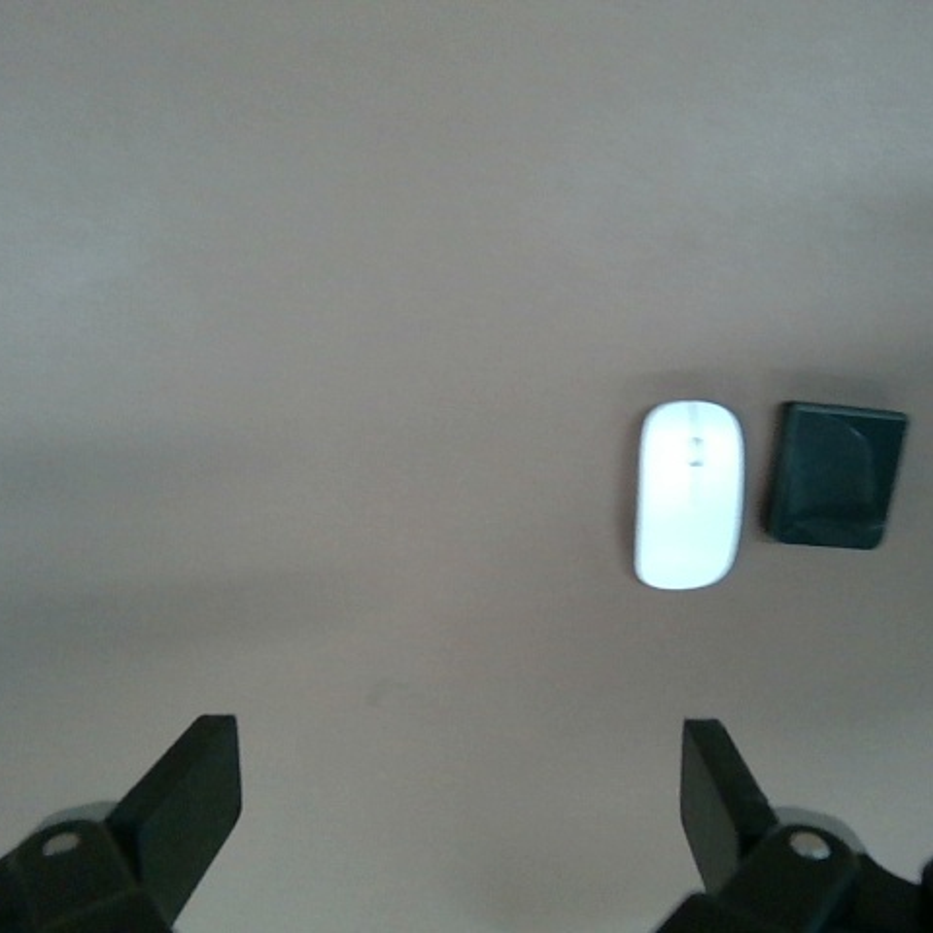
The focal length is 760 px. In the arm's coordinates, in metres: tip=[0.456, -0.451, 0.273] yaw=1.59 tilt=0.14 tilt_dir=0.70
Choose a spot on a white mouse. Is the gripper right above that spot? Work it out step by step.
White mouse: at (689, 506)
Spot straight below the gripper: (447, 491)
Gap right in the picture ≈ 0.135 m
Gap up in the picture ≈ -0.008 m
Picture right, in the arm's axes = (cos(yaw), sin(yaw)) = (cos(1.59), sin(1.59)) = (-0.019, 1.000)
Picture up, in the arm's axes = (-sin(yaw), cos(yaw)) = (-1.000, -0.019)
Move = gap right * picture right + gap up * picture up = 0.135 * (-0.019, 1.000) + (-0.008) * (-1.000, -0.019) = (0.005, 0.135) m
Target = tip + move = (0.456, -0.451) + (0.005, 0.135) = (0.461, -0.316) m
Distance to move = sqrt(0.005^2 + 0.135^2) = 0.135 m
Lined up (within 0.02 m)? 0.135 >= 0.02, so no
